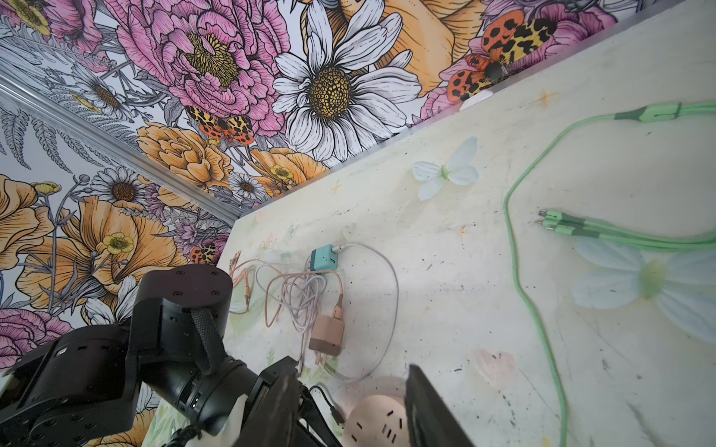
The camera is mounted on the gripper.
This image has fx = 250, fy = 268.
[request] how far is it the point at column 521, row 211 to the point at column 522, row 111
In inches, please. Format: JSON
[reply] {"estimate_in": 5.9}
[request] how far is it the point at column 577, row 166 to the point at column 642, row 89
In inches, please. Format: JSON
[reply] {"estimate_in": 3.8}
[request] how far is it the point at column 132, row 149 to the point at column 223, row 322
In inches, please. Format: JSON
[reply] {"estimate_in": 31.6}
